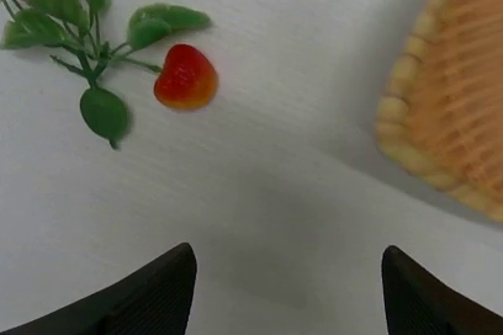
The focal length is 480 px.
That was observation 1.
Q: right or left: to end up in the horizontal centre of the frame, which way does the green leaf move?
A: Right
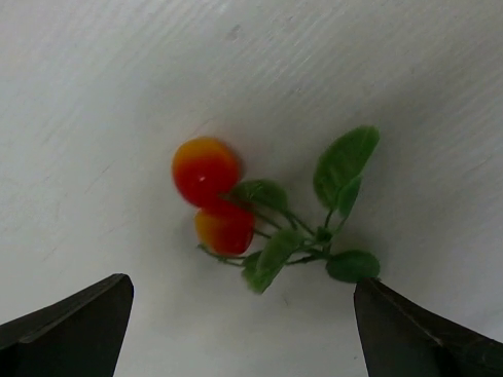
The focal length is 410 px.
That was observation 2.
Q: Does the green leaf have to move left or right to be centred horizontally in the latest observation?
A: Left
